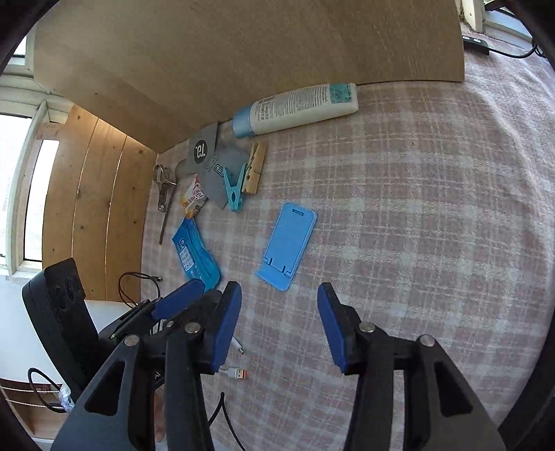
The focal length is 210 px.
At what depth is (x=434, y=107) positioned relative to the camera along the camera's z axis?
12.1 cm

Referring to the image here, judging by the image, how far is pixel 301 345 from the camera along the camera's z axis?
0.566 feet

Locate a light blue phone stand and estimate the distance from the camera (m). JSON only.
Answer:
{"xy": [287, 243], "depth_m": 0.187}

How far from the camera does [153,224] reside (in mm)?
371

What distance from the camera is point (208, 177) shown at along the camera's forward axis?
0.245 m

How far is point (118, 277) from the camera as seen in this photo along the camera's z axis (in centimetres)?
36.4

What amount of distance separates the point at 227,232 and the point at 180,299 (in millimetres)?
121

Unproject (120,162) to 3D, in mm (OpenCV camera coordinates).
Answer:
(-340, -147, 350)

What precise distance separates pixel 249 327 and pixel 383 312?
0.136 m

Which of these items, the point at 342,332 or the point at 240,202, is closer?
the point at 342,332

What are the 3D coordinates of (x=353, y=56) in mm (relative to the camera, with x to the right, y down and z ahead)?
(65, -150, 130)

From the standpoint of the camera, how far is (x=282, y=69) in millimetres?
165

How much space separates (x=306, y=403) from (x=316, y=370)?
0.046 metres

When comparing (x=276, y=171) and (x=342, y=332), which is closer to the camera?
(x=342, y=332)

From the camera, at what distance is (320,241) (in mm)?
174

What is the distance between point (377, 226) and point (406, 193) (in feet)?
0.114

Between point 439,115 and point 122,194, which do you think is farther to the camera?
point 122,194

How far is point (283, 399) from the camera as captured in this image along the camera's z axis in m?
0.173
